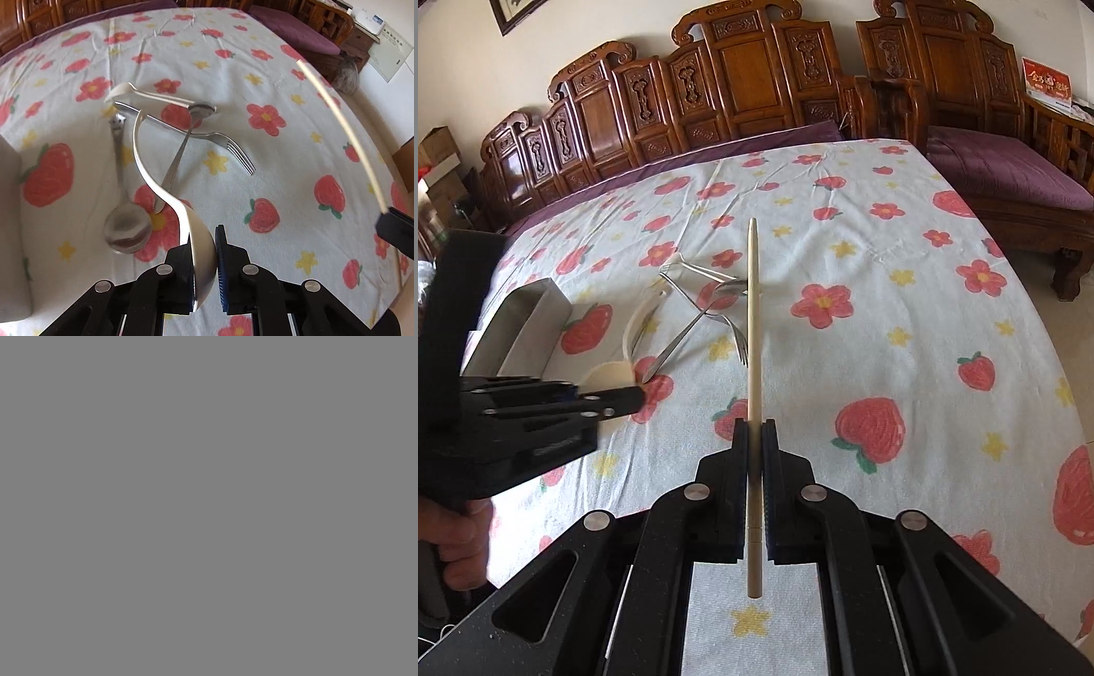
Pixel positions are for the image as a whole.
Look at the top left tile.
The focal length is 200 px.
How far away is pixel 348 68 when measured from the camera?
113.9cm

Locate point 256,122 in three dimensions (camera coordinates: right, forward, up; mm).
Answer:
(61, 239, 57)

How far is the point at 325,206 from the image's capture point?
19.7 centimetres

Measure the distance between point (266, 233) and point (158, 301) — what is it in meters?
0.136

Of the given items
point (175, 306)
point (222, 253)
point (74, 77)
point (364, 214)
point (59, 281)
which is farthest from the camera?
point (74, 77)

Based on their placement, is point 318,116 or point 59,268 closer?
point 59,268

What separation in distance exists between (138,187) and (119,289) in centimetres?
12.1

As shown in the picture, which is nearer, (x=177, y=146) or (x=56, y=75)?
(x=177, y=146)

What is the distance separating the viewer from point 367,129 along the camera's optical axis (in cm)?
113.9

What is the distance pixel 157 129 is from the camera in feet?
0.709

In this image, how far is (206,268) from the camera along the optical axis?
9.3 cm

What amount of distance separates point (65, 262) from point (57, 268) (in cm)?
1.3

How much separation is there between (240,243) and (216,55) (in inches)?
11.80

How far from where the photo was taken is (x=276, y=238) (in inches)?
6.82

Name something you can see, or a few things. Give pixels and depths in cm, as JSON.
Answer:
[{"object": "white ceramic spoon", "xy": [175, 201], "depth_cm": 12.7}, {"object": "floral tablecloth", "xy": [273, 57], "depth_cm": 34.1}]

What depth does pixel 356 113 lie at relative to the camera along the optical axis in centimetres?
120.0

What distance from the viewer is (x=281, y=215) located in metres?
0.185

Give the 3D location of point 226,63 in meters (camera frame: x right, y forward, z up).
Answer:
(0.033, 0.300, 0.173)
